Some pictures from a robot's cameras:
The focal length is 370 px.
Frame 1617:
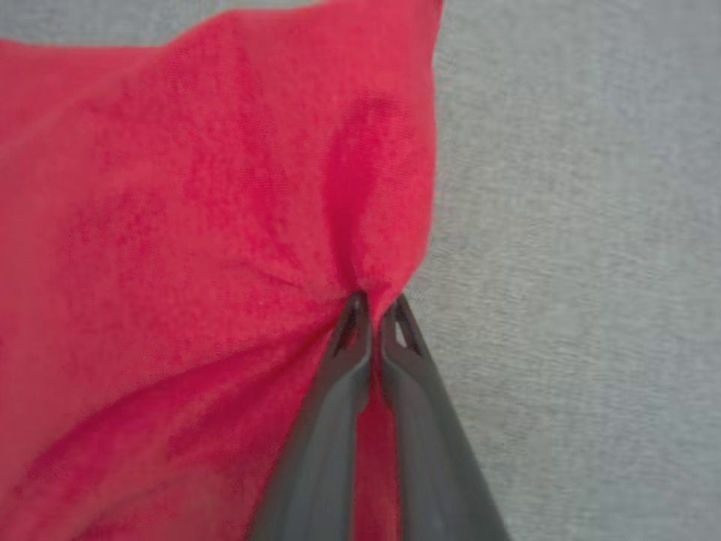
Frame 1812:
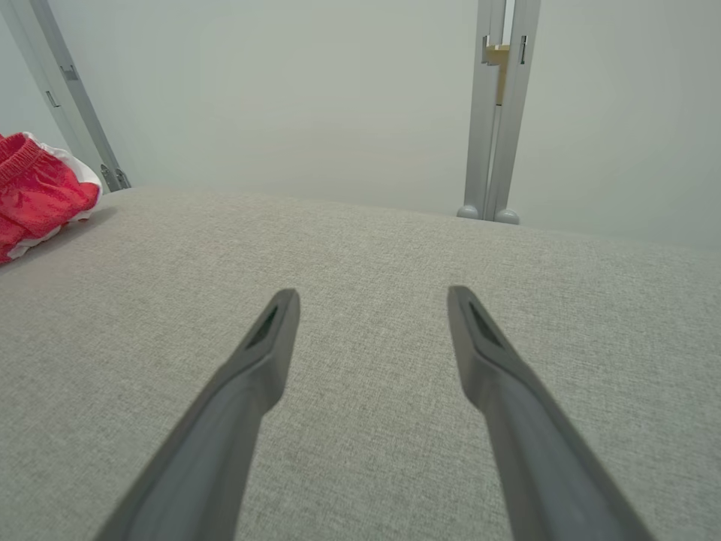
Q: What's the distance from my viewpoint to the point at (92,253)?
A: Approximately 369 millimetres.
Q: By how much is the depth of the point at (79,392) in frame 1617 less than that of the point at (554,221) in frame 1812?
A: 512 millimetres.
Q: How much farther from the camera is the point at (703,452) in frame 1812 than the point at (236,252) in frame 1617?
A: 44 millimetres.
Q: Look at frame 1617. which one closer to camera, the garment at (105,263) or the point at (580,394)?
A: The garment at (105,263).
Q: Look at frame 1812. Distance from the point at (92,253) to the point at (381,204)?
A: Approximately 504 millimetres.
